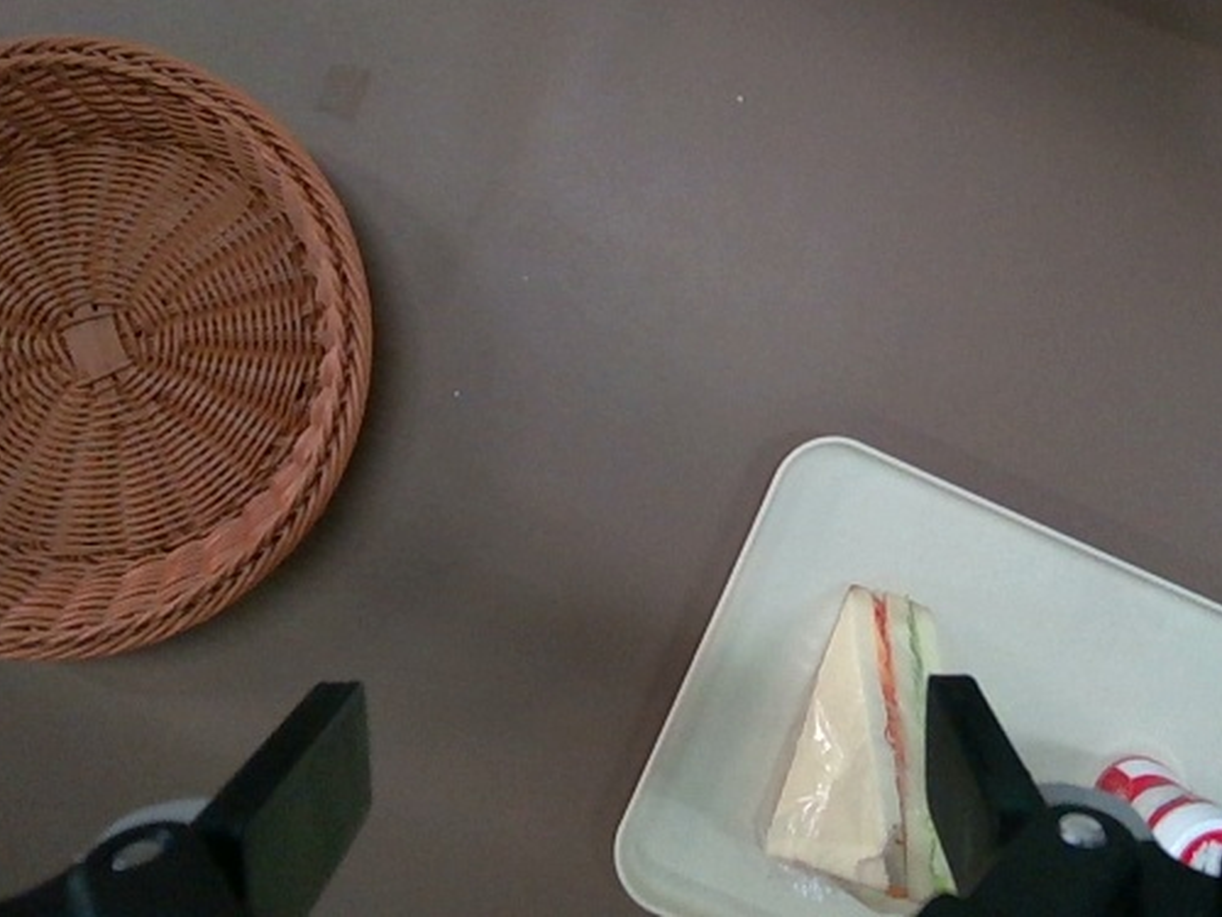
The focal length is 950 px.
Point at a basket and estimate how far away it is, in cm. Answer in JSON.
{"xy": [147, 316], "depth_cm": 48.9}
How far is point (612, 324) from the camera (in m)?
0.51
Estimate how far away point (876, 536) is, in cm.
51.4
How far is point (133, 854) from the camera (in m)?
0.10
